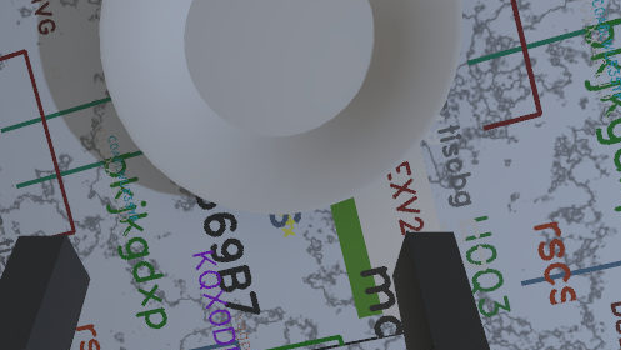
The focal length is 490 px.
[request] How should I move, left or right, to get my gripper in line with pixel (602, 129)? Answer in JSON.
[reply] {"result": "right"}
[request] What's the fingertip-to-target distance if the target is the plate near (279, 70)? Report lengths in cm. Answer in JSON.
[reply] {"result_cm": 11.6}
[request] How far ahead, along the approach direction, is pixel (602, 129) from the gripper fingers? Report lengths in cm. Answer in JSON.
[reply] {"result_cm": 8.3}
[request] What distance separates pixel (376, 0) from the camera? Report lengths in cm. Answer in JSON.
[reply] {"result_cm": 21.4}
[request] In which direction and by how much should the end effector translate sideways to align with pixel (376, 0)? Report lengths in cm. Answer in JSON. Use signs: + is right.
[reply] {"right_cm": 5.5}
